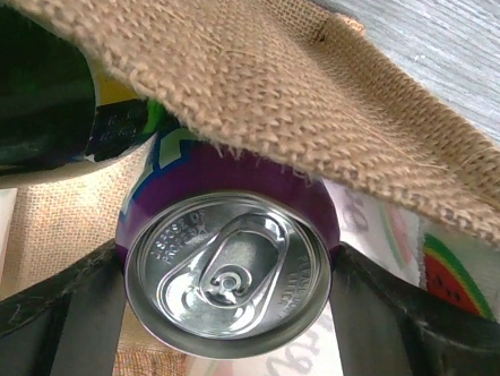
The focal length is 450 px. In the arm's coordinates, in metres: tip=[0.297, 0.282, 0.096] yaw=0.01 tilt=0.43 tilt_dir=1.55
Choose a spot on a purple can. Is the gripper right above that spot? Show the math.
Purple can: pixel (227, 271)
Where the gripper would land: (227, 249)
Error right in the picture ≈ 0.000 m
Error up in the picture ≈ 0.013 m (measured in the arm's xy plane; from this camera angle, the point appears below the landing spot)
Picture right, in the arm's axes = (cos(yaw), sin(yaw)) = (cos(0.01), sin(0.01)) = (1.000, 0.010)
Picture up, in the arm's axes = (-sin(yaw), cos(yaw)) = (-0.010, 1.000)
Move = error right × picture right + error up × picture up = 0.000 × (1.000, 0.010) + 0.013 × (-0.010, 1.000) = (0.000, 0.013) m
New position = tip + move = (0.297, 0.282) + (0.000, 0.013) = (0.297, 0.295) m
Length of the move = √(0.000² + 0.013²) = 0.013 m
Lined up (within 0.02 m)? 0.013 < 0.02, so yes
